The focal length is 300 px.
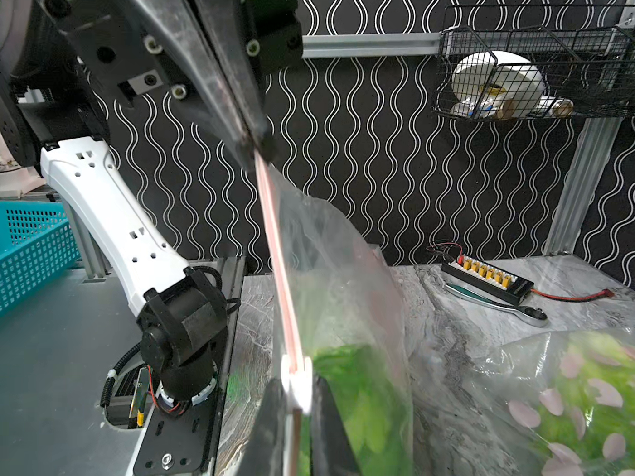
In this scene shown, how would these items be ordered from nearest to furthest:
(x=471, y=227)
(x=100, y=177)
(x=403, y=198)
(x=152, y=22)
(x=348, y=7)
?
(x=152, y=22) → (x=100, y=177) → (x=348, y=7) → (x=403, y=198) → (x=471, y=227)

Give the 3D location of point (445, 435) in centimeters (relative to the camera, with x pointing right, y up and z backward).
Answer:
(14.1, -20.4, -35.8)

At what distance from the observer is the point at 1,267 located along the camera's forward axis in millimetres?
468

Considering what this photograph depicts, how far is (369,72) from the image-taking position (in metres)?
0.540

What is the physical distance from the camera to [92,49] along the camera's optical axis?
0.384 feet

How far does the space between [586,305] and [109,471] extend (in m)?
0.725

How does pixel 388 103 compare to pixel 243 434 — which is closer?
pixel 243 434

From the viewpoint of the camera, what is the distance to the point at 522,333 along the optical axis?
49.5 cm

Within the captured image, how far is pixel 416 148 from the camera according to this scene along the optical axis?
2.018ft

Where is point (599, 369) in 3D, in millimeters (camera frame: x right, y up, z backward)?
(269, -117, -314)

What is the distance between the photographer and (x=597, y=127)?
632 mm

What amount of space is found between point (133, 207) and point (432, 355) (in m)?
0.433

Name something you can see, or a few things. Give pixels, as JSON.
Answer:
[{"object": "zip-top bag", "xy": [349, 264]}]

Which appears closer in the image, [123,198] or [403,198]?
[123,198]

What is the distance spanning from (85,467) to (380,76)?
2.139ft

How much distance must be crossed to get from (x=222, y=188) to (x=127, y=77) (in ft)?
1.550

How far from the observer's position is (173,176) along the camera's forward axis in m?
0.571

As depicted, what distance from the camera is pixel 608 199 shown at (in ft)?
2.112
